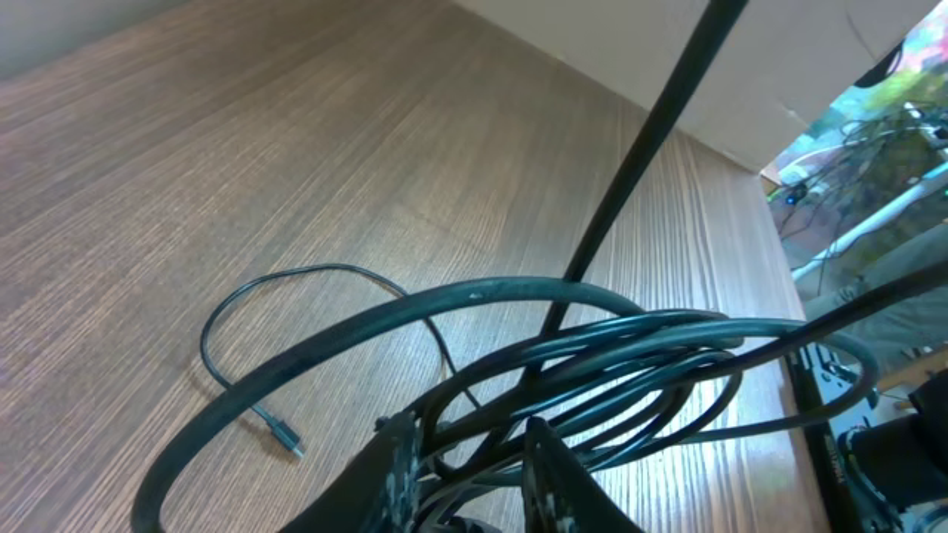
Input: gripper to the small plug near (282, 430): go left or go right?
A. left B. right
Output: A.
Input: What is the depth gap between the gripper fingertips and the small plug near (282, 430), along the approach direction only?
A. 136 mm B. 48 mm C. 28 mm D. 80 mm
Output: A.
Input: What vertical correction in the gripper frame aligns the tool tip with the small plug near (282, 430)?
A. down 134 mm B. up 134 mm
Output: A.
